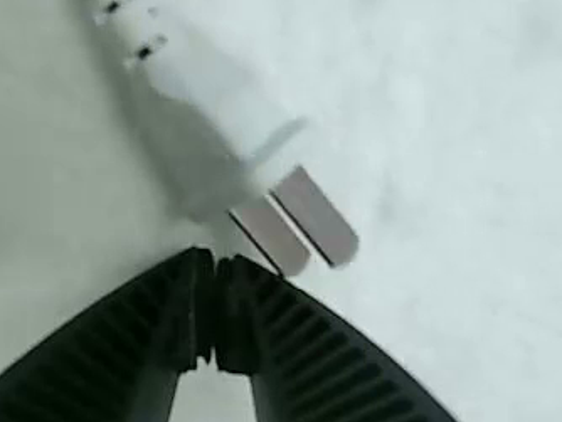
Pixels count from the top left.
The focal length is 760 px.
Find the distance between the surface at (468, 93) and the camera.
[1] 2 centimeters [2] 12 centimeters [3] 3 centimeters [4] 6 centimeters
[2]
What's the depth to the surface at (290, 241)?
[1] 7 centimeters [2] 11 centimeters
[2]
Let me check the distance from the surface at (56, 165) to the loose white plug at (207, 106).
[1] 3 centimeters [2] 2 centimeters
[1]
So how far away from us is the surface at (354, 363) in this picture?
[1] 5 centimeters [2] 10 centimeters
[2]
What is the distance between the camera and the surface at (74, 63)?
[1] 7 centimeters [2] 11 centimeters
[2]
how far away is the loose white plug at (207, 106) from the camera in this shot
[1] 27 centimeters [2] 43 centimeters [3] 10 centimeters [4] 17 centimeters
[3]
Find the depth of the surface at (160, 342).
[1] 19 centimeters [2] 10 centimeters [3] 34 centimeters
[2]
